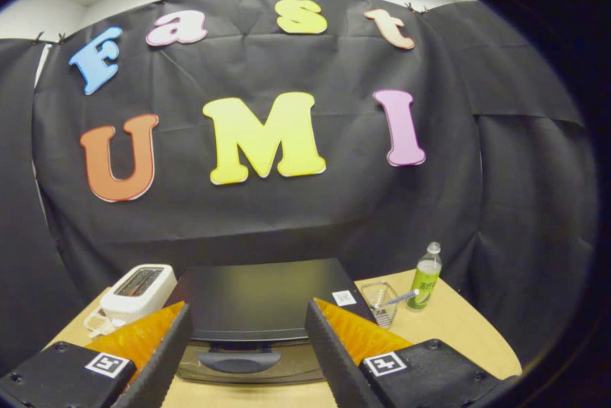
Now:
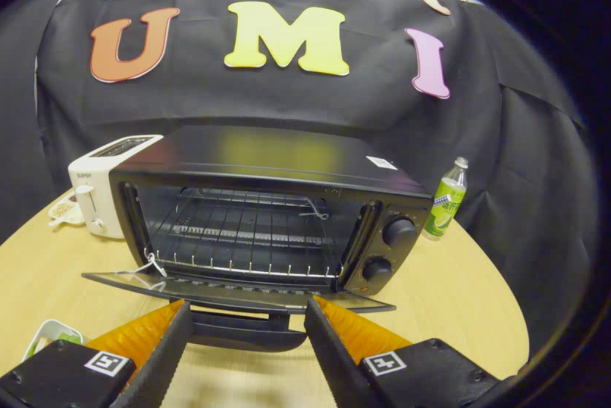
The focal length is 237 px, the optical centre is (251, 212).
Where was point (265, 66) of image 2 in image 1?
[248, 179]
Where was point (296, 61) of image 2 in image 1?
[275, 168]
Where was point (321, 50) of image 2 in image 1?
[297, 149]
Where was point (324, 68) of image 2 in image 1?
[303, 169]
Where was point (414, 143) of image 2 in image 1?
[398, 218]
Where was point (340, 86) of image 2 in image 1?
[320, 184]
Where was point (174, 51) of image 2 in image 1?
[163, 169]
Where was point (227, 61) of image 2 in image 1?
[213, 178]
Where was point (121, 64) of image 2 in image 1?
[117, 182]
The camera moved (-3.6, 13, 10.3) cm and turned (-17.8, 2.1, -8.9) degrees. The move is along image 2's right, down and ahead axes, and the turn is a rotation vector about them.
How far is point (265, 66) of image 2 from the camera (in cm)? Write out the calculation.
In image 1: (248, 179)
Lens distortion: too large to triangulate
Depth by eye ~ 50.2 cm
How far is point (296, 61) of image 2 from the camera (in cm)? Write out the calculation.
In image 1: (275, 168)
Lens distortion: too large to triangulate
Depth by eye ~ 49.3 cm
